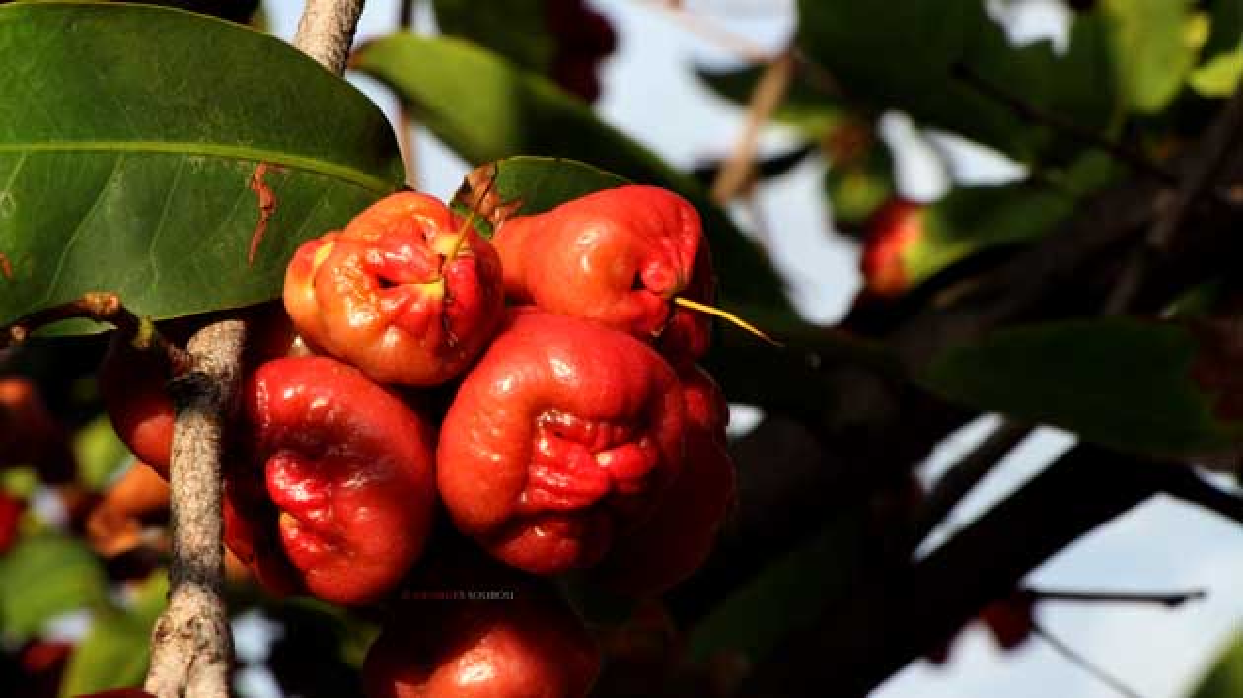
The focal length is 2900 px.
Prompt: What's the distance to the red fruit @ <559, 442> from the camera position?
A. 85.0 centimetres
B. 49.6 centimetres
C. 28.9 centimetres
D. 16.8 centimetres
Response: B

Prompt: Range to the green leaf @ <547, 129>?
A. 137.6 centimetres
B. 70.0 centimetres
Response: B

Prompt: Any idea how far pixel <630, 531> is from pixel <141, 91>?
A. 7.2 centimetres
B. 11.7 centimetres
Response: B

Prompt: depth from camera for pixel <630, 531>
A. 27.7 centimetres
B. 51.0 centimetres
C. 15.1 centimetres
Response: B

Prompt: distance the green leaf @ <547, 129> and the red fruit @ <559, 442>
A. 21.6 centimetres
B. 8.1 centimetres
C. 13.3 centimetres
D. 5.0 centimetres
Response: A

